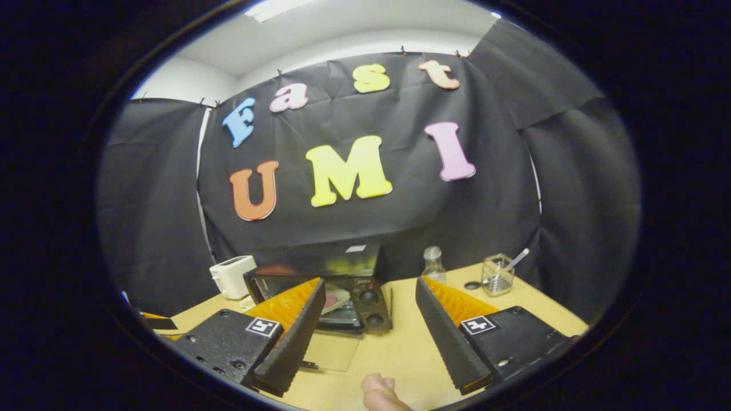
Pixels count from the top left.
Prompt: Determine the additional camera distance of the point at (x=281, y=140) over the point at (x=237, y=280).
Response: The point at (x=281, y=140) is 237 mm farther back.

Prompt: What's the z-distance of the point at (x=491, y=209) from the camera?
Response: Approximately 687 mm.

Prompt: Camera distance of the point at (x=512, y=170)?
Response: The depth is 666 mm.

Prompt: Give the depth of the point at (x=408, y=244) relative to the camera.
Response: It's about 732 mm away.

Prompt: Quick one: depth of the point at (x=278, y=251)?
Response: The camera is 756 mm from the point at (x=278, y=251).

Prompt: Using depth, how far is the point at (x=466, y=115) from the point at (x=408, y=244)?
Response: The distance is about 757 mm.

